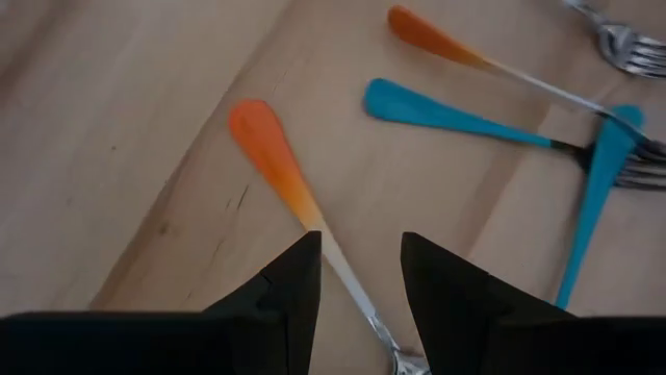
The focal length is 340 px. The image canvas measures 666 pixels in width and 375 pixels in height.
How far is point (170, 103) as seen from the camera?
14.7cm

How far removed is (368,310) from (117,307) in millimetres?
110

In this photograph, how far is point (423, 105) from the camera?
0.536 ft

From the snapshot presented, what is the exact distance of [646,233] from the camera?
0.183m

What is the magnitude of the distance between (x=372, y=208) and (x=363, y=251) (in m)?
0.021

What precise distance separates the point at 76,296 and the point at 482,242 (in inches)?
7.31

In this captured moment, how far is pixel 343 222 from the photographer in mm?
158

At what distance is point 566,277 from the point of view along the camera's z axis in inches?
6.86

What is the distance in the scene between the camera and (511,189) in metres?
0.171

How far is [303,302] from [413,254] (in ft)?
0.112

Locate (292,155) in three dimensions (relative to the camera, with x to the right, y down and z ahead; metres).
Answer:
(-0.019, -0.016, 0.154)

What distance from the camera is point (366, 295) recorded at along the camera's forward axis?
6.27 inches

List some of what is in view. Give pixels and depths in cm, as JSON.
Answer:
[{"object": "orange-handled fork", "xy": [273, 156], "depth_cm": 15.2}]

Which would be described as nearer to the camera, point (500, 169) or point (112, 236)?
point (112, 236)

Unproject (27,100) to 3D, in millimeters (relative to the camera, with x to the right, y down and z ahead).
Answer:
(-128, -38, 138)

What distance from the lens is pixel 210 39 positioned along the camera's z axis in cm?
15.0

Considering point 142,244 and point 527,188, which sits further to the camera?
point 527,188
